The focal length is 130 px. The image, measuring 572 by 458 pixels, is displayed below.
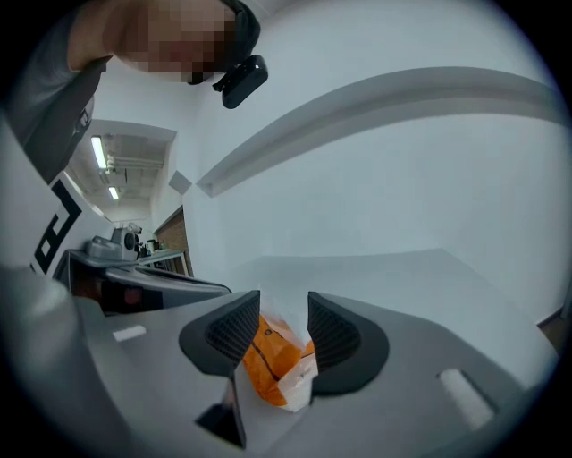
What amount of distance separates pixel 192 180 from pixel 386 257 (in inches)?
65.34

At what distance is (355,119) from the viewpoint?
54.7 cm

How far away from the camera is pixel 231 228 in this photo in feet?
3.939

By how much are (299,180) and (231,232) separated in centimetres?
78.5

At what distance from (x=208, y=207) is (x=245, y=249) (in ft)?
2.089

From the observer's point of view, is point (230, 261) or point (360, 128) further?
point (230, 261)

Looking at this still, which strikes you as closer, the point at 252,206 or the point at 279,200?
the point at 279,200

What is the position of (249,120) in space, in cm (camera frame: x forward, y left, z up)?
(71.6, 21.6, 66.7)

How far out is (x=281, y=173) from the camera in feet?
2.740

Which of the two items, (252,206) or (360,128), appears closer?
(360,128)

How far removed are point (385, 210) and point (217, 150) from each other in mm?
1202

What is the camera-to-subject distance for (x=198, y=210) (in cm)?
121.9

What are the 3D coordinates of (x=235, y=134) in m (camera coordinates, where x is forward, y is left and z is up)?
(0.801, 0.333, 0.627)

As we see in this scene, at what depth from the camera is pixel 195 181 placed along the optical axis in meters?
1.200

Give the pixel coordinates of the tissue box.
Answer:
(277, 363)

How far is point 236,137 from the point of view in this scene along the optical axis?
799 mm

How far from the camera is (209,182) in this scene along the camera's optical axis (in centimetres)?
126.7

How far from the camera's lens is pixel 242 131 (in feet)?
2.493
